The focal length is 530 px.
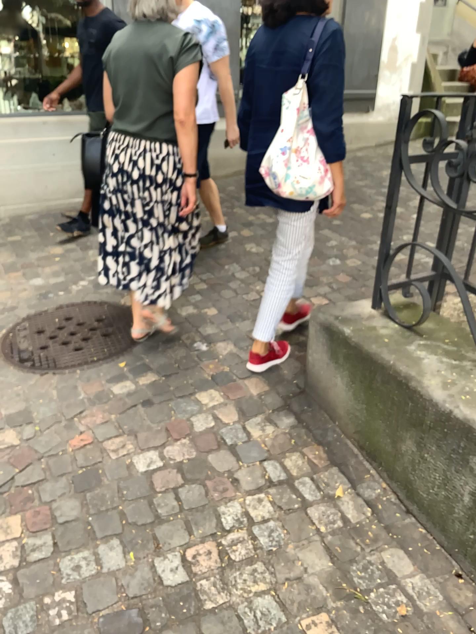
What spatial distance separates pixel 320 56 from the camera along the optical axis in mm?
1827

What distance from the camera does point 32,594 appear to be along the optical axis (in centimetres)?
148

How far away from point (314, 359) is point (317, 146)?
839 millimetres

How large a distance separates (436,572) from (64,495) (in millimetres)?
1204

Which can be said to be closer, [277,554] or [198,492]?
[277,554]

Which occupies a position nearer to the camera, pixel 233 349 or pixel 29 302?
pixel 233 349

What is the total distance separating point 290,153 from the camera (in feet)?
6.02

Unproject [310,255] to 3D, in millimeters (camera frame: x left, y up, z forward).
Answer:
(-499, 377, 3658)

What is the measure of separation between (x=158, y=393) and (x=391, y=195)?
4.07 feet

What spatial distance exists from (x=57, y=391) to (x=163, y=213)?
90cm

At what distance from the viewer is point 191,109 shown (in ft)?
7.95

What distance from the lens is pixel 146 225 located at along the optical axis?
7.69 ft

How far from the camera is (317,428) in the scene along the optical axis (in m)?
2.11

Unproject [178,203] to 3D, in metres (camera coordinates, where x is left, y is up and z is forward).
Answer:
(0.26, 0.47, 2.33)

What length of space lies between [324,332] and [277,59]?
1.02 meters

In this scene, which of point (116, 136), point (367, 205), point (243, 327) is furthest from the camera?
point (367, 205)

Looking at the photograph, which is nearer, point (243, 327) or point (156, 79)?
point (156, 79)

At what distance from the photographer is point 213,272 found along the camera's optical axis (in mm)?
3404

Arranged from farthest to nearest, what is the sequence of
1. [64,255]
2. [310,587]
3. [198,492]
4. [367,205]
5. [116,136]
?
[367,205] → [64,255] → [116,136] → [198,492] → [310,587]

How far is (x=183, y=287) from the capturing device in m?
3.21

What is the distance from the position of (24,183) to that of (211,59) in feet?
7.11

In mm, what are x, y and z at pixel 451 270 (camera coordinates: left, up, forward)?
(-861, 161, 2145)

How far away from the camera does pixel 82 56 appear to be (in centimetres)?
376
